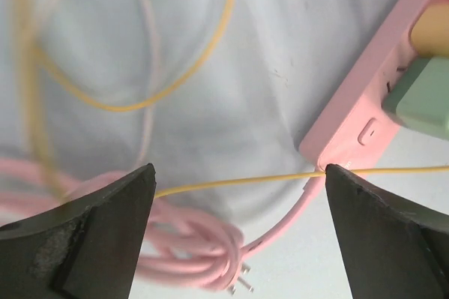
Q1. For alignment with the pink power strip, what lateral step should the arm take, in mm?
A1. 77 right

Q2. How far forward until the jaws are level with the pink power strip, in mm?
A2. 39

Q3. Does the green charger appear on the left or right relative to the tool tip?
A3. right

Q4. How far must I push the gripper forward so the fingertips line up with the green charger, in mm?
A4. 34

